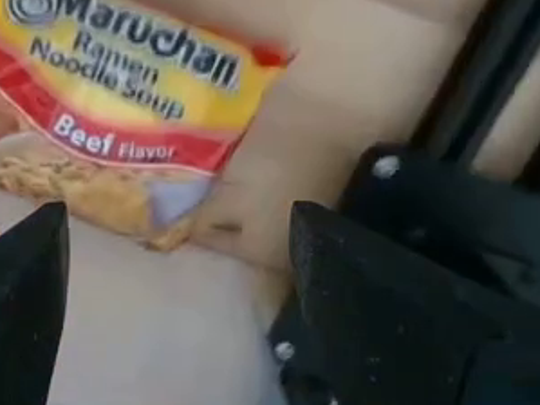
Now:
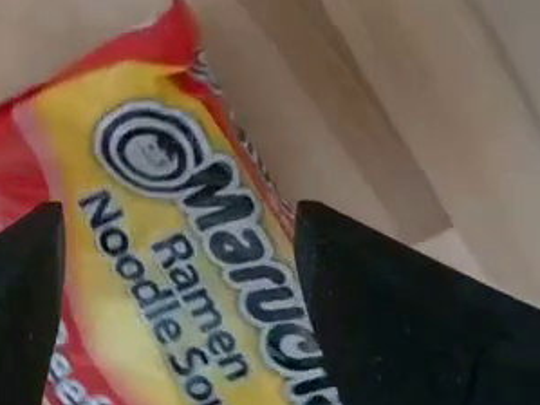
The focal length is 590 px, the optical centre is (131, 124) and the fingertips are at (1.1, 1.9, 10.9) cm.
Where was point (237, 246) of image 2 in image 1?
[102, 16]
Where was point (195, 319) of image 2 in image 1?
[117, 65]
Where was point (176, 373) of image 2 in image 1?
[130, 98]
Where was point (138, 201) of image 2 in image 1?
[50, 30]
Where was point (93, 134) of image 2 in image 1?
[8, 14]
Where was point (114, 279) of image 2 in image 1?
[71, 75]
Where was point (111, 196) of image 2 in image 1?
[39, 38]
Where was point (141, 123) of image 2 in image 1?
out of view
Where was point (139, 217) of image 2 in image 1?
[57, 37]
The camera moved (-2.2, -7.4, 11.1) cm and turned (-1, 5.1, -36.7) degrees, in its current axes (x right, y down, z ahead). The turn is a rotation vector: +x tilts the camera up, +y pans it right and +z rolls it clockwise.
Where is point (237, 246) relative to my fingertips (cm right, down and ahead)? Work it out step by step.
Match in image 1: (102, 16)
Lens distortion: small
With the camera's turn undone = (102, 16) rotated by (1, -5.1, 36.7) degrees = (127, -7)
Disparity in y = -7 - 246 = -253 px
Pixels from centre = -7 - 124 = -131 px
Depth = (focal length * move down - pixels from centre * move ahead) / disparity = (590 * (-7.4) - (-131) * 11.1) / (-253) = (-4366 - (-1454.1)) / (-253) = -2911.9 / (-253) = 11.5 cm
Right of the camera = (x - centre x) * depth / focal length = (237 - 131) * 11.5 / 590 = 2.1 cm
Down from the camera = (y - centre y) * depth / focal length = (246 - 124) * 11.5 / 590 = 2.4 cm
Offset = (right, down, depth) - fingertips = (2.1, 2.4, 11.5) - (1.1, 1.9, 10.9) = (1.0, 0.5, 0.6) cm
If I closed now, would that point be between the fingertips? yes
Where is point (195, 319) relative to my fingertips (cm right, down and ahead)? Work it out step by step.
Match in image 1: (117, 65)
Lens distortion: small
With the camera's turn undone = (117, 65) rotated by (1, -5.1, 36.7) degrees = (109, 42)
Disparity in y = 42 - 319 = -277 px
Pixels from centre = 42 - 124 = -82 px
Depth = (focal length * move down - pixels from centre * move ahead) / disparity = (590 * (-7.4) - (-82) * 11.1) / (-277) = (-4366 - (-910.2)) / (-277) = -3455.8 / (-277) = 12.5 cm
Right of the camera = (x - centre x) * depth / focal length = (195 - 131) * 12.5 / 590 = 1.4 cm
Down from the camera = (y - centre y) * depth / focal length = (319 - 124) * 12.5 / 590 = 4.1 cm
Offset = (right, down, depth) - fingertips = (1.4, 4.1, 12.5) - (1.1, 1.9, 10.9) = (0.3, 2.2, 1.6) cm
If I closed now, would that point be between the fingertips? no
